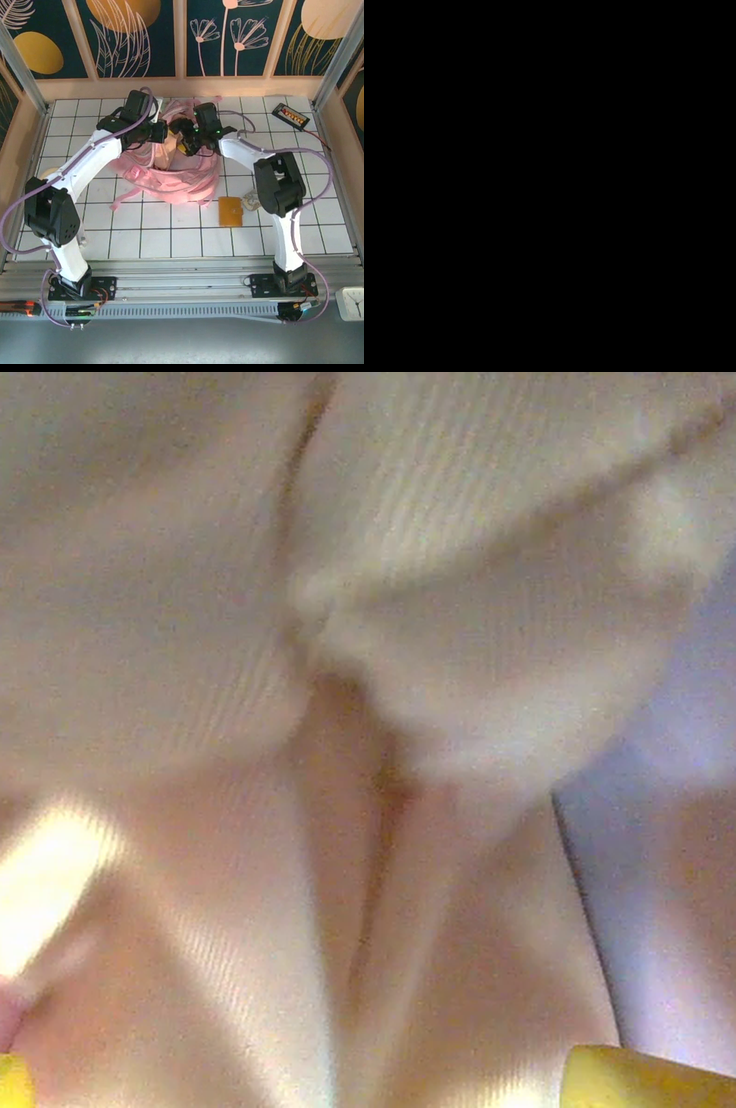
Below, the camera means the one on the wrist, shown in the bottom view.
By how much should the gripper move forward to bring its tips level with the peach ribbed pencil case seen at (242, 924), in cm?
1.5
